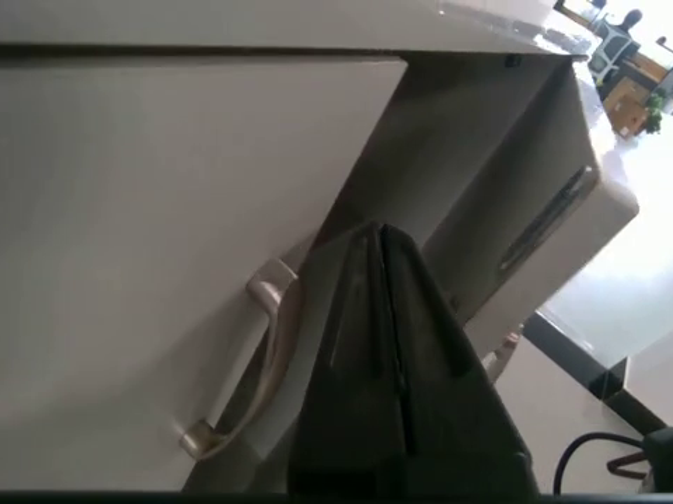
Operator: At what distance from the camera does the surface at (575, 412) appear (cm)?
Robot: About 134.2 centimeters from the camera.
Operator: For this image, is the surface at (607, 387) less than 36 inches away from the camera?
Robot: no
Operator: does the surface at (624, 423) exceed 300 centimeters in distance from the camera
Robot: no
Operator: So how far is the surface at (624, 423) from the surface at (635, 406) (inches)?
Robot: About 2.5 inches apart.
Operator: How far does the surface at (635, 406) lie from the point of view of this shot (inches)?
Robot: 54.1 inches from the camera.
